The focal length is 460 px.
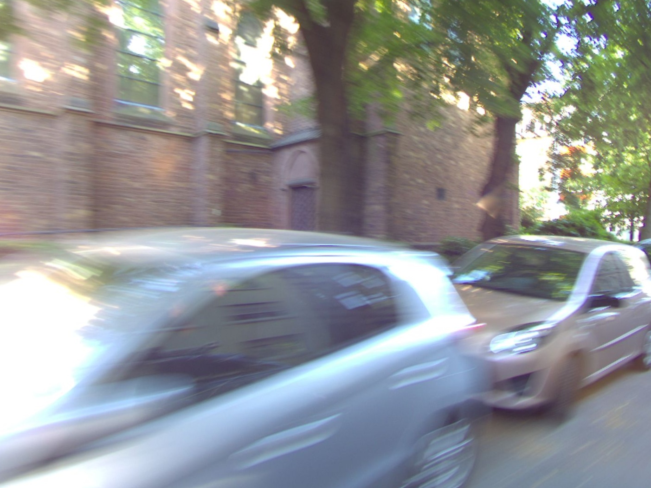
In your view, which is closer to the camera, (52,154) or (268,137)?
(52,154)

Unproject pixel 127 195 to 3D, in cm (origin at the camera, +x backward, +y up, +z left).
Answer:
(-1690, 175, 730)

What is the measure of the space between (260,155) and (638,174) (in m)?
23.1

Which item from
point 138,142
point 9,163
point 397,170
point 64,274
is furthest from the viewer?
point 397,170

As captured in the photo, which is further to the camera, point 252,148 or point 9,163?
point 252,148

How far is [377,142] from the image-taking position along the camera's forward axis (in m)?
17.4

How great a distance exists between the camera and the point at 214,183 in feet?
58.5

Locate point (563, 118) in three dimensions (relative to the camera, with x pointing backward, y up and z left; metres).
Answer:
(-16.38, 4.32, -8.48)

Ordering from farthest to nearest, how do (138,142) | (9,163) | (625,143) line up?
1. (625,143)
2. (138,142)
3. (9,163)

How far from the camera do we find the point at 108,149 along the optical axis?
1640 centimetres

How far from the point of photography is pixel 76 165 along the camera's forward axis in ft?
48.1

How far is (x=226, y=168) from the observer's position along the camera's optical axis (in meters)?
19.5

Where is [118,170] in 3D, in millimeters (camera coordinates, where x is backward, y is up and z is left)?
(-16589, 2563, 7513)

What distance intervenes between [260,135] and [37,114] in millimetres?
8655

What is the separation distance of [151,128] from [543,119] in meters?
15.1

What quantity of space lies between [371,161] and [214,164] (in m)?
6.08

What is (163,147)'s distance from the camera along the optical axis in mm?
17698

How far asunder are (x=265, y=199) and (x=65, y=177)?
841 cm

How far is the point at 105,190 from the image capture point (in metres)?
16.4

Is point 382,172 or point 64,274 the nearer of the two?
point 64,274

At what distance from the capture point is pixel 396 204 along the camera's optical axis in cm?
1916

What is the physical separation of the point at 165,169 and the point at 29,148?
455 cm

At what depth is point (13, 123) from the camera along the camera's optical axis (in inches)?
571
